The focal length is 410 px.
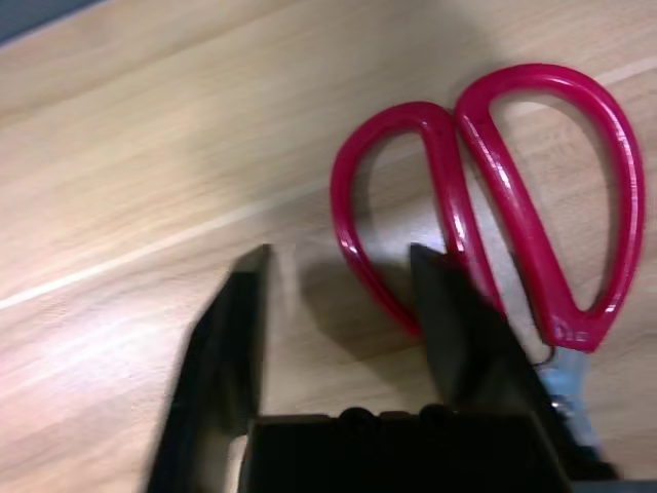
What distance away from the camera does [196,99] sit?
6.29 inches

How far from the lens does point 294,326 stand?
15.5cm

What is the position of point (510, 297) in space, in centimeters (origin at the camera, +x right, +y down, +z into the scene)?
(6.3, 1.7, 13.8)

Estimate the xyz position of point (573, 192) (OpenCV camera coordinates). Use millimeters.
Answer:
(83, -19, 136)

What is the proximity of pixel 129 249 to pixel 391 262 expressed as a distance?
10.7 centimetres

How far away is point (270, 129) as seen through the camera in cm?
15.6

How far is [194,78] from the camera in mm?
159

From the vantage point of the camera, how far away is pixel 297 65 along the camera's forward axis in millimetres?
154

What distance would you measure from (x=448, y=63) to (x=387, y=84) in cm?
2.2

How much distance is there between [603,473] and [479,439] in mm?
20

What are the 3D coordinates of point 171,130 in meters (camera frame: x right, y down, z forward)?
(-0.063, -0.047, 0.162)

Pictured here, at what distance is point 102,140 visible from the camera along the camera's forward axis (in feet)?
0.549

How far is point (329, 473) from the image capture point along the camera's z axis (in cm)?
6.0

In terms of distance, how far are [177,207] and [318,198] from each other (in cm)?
5.8

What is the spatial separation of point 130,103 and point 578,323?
0.185 meters

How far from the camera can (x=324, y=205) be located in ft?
0.497

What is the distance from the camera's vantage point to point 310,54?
0.153 metres

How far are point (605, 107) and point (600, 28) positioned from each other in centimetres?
2.8
